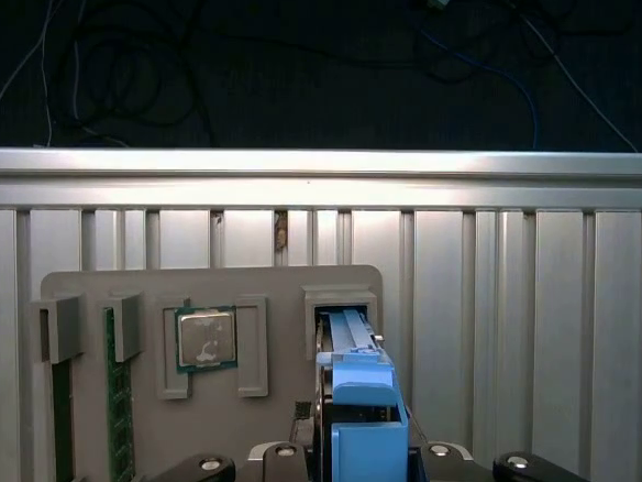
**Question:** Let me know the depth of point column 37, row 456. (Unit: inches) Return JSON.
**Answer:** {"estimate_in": 10.7}

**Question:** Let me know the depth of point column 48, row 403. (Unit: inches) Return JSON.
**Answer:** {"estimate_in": 10.2}

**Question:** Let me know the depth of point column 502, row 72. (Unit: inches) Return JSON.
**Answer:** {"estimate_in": 43.7}

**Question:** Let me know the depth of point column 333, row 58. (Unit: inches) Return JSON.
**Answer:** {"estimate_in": 43.4}

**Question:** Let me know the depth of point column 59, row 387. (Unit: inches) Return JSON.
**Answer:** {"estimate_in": 10.2}

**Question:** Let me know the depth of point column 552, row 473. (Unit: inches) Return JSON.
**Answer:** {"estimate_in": 3.9}

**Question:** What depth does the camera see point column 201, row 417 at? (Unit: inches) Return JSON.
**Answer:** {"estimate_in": 10.4}

